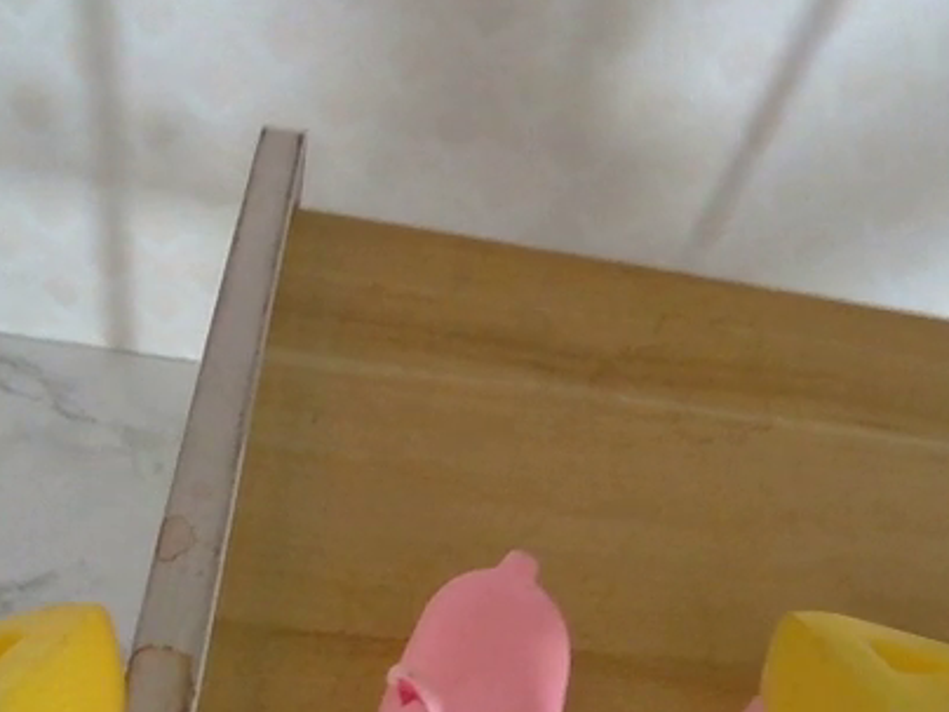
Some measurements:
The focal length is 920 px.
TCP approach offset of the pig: 0.036 metres
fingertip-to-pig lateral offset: 0.005 metres right
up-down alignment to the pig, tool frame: 0.049 metres down
